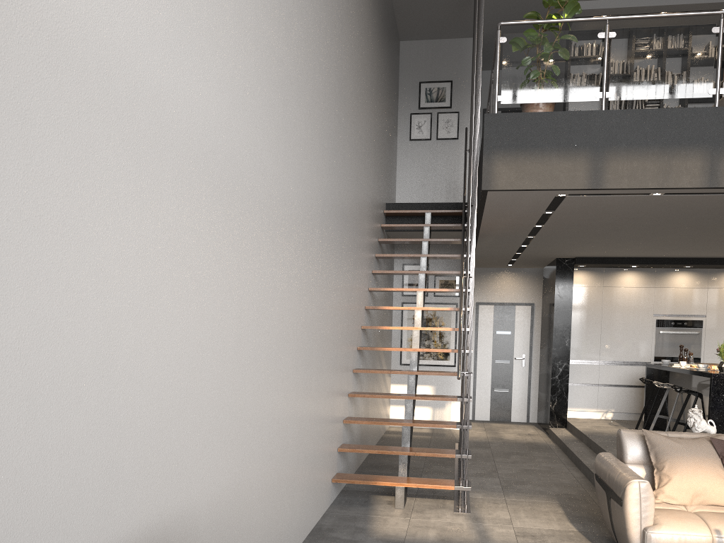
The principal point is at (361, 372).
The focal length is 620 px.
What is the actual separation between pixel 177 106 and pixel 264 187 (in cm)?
103

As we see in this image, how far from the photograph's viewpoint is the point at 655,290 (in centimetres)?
926

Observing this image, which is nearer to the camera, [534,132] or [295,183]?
[295,183]

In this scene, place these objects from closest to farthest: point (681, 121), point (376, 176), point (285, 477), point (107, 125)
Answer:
point (107, 125), point (285, 477), point (681, 121), point (376, 176)

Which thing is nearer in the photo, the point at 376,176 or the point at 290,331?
the point at 290,331

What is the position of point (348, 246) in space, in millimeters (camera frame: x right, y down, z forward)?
(-127, -1163, 5718)

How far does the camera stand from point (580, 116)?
4829mm

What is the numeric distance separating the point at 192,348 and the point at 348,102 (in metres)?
3.89

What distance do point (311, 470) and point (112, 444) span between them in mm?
2731

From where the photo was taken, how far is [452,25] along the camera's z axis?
896 centimetres

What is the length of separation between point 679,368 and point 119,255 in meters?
6.92

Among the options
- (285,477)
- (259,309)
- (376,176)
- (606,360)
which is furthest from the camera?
(606,360)

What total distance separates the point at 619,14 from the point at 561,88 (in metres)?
4.46

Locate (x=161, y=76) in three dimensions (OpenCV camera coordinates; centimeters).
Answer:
(-69, -101, 212)

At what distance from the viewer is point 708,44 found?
473cm

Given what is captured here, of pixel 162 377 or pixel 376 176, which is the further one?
pixel 376 176

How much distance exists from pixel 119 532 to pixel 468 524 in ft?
11.1

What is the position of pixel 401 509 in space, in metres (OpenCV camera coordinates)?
(0.33, 1.16, 5.22)

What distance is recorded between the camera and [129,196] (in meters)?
1.94

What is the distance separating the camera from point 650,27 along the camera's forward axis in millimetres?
4789

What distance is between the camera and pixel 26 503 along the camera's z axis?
4.97ft

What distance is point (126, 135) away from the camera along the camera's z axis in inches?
75.0

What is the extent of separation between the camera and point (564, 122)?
4850 mm
